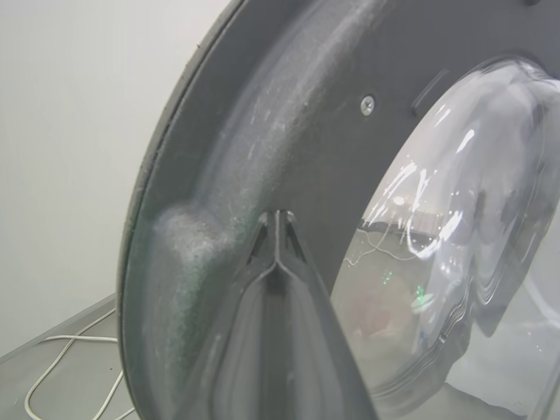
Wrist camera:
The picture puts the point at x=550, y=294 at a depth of 425 mm.
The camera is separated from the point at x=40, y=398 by 640 mm.
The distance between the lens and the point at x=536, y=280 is 430 mm.
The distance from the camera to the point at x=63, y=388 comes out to 662 mm.
